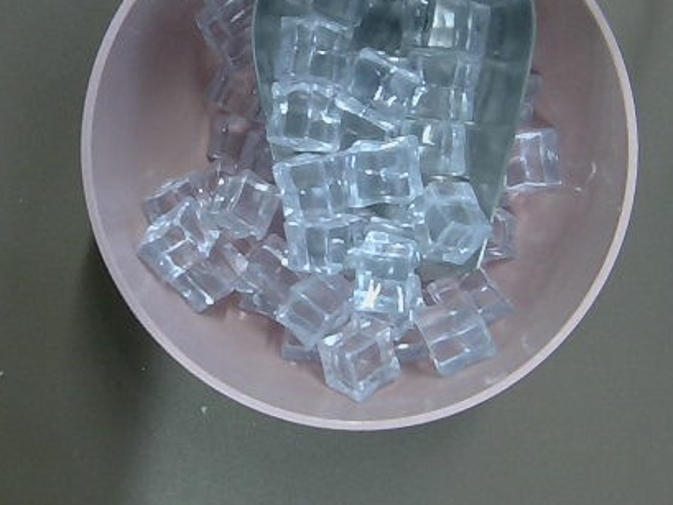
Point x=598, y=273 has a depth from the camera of 28.6 cm.
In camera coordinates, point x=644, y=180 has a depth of 38.6 cm.
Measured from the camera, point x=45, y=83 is 34.9 cm away.
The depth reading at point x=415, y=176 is 27.9 cm.
